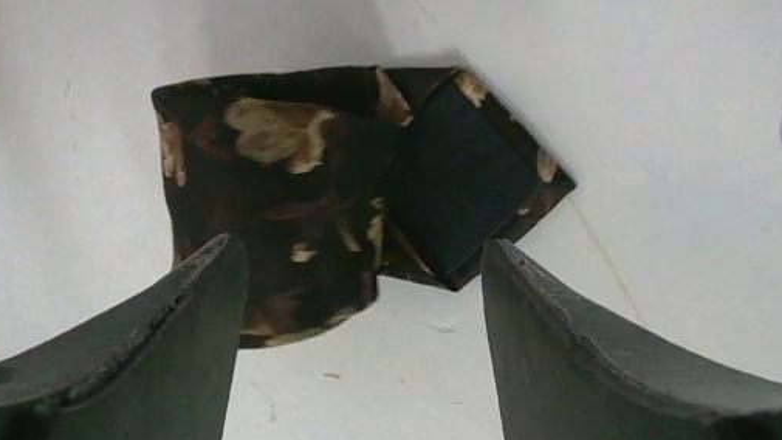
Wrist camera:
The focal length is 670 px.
Input: If the gripper kept going straight, would its path pass within 2 centimetres of the fabric at pixel (366, 168)? Write 1 for yes and 0 for no.
Output: 0
Input: Does a forward translation of 10 centimetres carry the gripper's fingertips past the point level with the fabric at pixel (366, 168)? Write 1 for yes and 0 for no.
Output: 1
